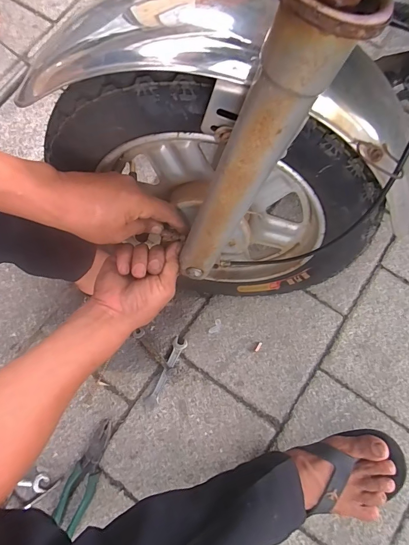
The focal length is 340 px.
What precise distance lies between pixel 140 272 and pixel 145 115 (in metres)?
0.177

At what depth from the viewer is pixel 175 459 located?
0.625 meters

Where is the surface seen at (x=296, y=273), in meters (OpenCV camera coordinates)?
(0.143, 0.001, 0.523)

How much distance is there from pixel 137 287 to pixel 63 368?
123mm

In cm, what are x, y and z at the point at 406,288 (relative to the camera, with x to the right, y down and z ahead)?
(40.7, 3.2, 67.7)

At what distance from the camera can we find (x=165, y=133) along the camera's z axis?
0.340 meters

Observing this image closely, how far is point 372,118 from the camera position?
0.911ft

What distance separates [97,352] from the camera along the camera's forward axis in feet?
1.275

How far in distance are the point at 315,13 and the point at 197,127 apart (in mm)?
174

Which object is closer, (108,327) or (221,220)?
(221,220)

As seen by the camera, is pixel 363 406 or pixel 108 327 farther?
pixel 363 406

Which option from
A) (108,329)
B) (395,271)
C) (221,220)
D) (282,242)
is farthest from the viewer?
(395,271)

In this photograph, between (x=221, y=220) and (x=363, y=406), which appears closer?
(x=221, y=220)

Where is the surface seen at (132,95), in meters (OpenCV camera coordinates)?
(-0.064, -0.158, 0.301)

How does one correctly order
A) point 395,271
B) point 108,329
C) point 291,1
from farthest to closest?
point 395,271 → point 108,329 → point 291,1

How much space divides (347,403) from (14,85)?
1.025 metres

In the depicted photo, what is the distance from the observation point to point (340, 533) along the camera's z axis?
58.1cm

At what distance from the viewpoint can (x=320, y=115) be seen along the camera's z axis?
0.264 meters

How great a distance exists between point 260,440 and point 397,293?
0.393 metres

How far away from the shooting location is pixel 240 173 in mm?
276

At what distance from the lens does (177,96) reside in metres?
0.291

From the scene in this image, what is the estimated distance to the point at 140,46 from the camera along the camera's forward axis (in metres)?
0.259

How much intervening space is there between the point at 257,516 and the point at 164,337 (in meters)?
0.369
